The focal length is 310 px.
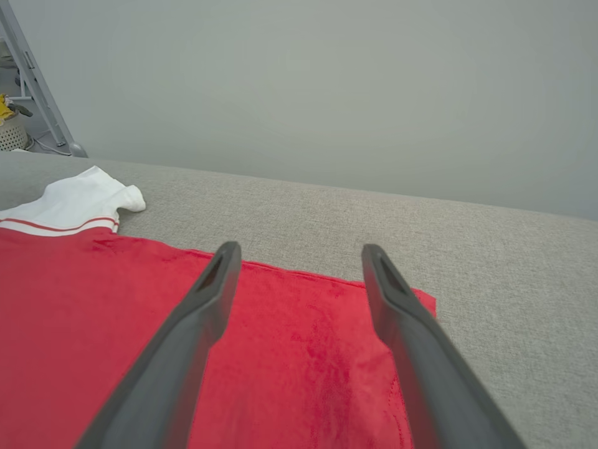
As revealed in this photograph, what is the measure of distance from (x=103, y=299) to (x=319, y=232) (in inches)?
7.44

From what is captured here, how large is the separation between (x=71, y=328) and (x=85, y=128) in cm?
68.0

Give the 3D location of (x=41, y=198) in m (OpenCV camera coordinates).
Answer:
(-0.295, -0.030, 0.332)

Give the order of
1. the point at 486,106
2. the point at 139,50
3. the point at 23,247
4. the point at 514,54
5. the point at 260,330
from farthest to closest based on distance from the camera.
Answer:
the point at 139,50
the point at 486,106
the point at 514,54
the point at 23,247
the point at 260,330

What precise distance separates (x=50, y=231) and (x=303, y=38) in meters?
0.415

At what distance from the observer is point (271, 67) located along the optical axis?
49.3 cm

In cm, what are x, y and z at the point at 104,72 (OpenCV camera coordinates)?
(-39.2, -30.6, 59.1)

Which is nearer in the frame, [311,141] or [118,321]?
[118,321]

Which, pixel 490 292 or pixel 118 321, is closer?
pixel 118 321

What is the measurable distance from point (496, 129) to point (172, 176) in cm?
47.2

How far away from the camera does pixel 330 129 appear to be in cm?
53.1

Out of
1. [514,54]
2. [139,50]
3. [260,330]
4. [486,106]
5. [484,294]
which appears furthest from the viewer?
[139,50]

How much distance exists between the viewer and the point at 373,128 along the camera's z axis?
510 millimetres

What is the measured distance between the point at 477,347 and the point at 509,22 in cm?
40.3

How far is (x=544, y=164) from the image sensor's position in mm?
472

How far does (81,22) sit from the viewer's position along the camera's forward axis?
535 millimetres

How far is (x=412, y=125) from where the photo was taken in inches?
19.27

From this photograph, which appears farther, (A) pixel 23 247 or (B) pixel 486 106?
(B) pixel 486 106

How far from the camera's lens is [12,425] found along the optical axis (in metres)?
0.163

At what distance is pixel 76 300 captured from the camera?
8.92 inches

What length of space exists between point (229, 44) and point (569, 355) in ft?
1.834

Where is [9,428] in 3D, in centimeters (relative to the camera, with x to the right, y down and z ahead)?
(-16.8, 11.9, 16.2)

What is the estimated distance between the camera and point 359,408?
0.173m
